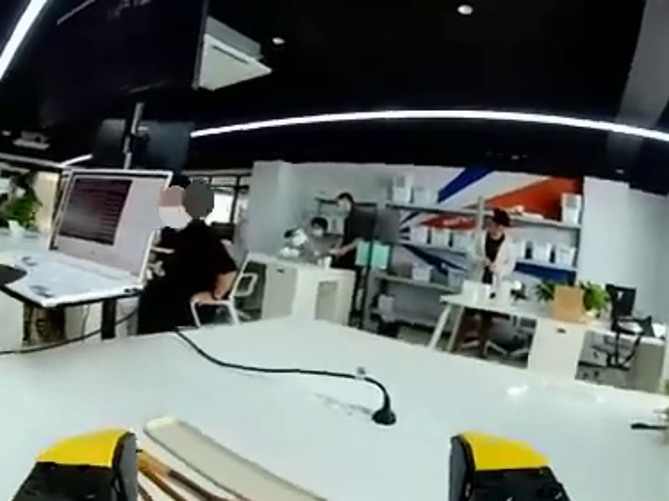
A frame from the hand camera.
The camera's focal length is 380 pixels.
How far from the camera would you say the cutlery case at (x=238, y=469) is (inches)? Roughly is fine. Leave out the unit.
14
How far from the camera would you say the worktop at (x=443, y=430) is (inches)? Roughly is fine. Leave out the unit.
21
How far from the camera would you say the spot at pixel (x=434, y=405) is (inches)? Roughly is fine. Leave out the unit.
25
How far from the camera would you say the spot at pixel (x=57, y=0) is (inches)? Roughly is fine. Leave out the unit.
71
